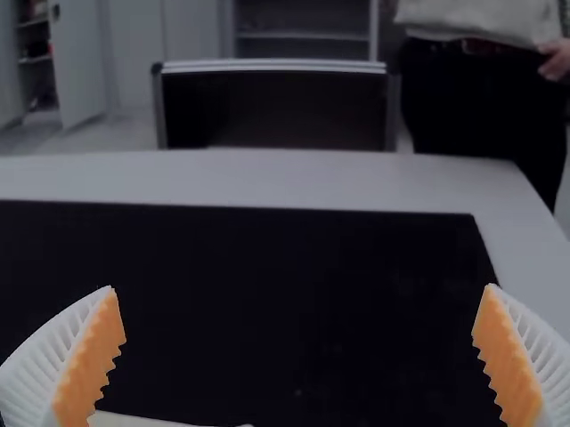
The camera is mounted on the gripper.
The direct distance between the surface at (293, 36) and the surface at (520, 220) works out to 3026 mm.
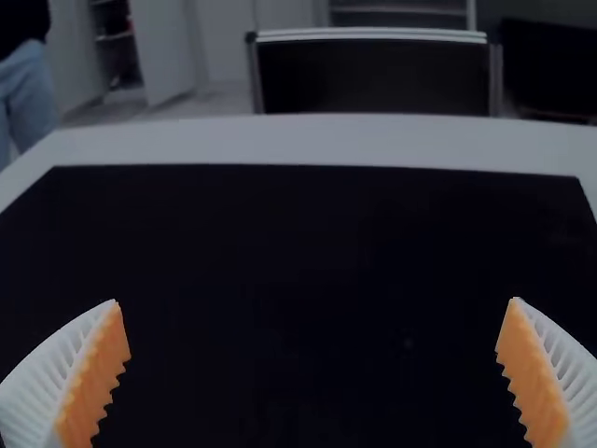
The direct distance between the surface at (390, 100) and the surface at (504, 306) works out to 1136 mm.
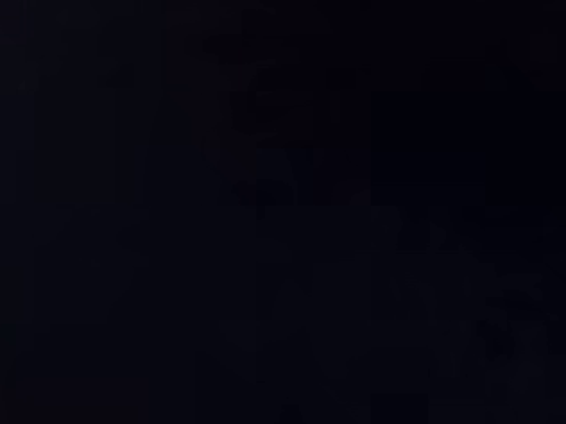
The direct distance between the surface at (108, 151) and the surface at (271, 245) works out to 95 mm.
